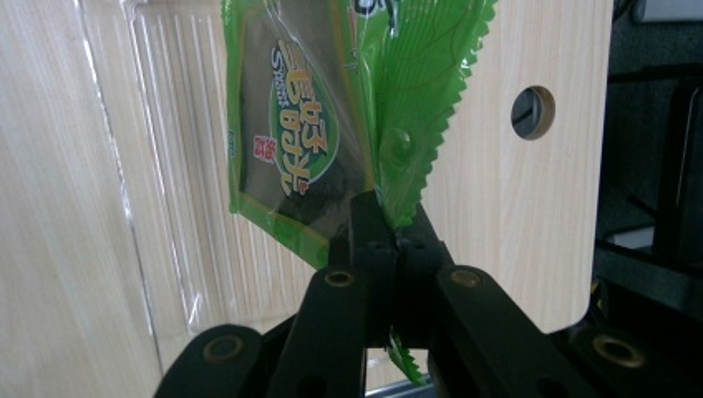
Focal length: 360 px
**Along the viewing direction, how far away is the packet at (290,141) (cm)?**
13.0 centimeters.

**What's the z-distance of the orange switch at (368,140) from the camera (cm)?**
The camera can't see the orange switch from here.

